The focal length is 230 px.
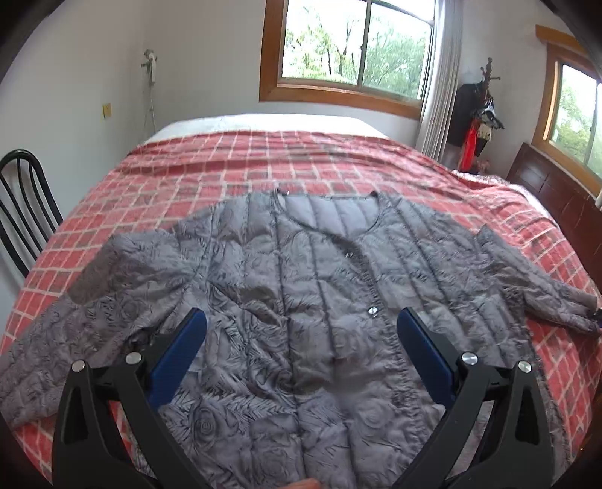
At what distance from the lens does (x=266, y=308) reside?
20.6cm

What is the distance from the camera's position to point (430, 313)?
204 mm

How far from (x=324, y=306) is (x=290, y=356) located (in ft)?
0.198

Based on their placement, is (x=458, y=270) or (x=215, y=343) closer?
(x=215, y=343)

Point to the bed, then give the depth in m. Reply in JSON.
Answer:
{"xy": [301, 166], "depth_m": 0.483}

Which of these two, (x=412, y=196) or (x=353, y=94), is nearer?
(x=412, y=196)

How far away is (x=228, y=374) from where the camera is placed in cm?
15.3

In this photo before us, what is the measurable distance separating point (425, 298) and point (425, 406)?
0.118 m

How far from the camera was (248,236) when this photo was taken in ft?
0.922

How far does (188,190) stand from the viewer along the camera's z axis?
0.384 metres

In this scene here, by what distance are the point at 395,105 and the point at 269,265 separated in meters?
2.154

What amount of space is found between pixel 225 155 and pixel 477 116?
7.820 feet

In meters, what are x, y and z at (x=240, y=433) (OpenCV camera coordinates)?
(-0.043, 0.129, 0.117)

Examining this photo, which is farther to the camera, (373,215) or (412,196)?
(412,196)

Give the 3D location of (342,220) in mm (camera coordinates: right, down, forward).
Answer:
(57, -38, 325)

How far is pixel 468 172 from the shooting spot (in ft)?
6.018

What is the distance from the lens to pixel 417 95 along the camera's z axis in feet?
5.687

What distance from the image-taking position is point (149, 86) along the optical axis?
1083mm
